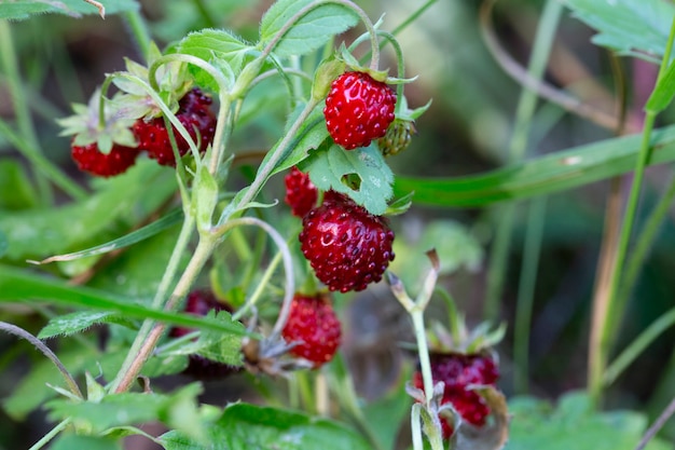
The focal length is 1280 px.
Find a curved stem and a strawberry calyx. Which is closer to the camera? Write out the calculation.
Curved stem: at (160, 328), depth ~ 19.1 cm
Strawberry calyx: at (97, 128), depth ~ 22.3 cm
Compare the depths: 19.1 < 22.3
Closer to the camera: curved stem
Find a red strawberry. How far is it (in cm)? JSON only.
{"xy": [345, 244], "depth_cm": 19.7}
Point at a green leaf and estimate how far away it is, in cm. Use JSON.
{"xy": [133, 410], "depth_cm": 16.2}
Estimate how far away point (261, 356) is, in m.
0.215
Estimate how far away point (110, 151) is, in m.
0.224
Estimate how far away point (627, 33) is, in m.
0.253
